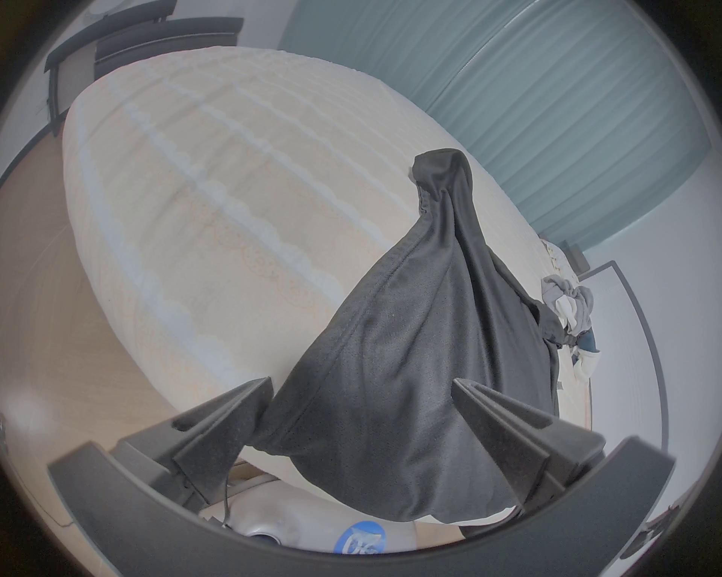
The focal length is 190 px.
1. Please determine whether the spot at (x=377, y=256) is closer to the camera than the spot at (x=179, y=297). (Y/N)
N
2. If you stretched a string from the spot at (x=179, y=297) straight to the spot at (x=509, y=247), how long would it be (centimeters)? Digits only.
58.1
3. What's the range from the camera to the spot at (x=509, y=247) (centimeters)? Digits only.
40.7
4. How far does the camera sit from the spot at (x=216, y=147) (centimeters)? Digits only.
12.8
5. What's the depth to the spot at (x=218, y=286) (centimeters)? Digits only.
9.7
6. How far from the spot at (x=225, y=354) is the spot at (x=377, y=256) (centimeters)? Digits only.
12.9
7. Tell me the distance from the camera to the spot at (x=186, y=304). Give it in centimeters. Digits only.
8.6
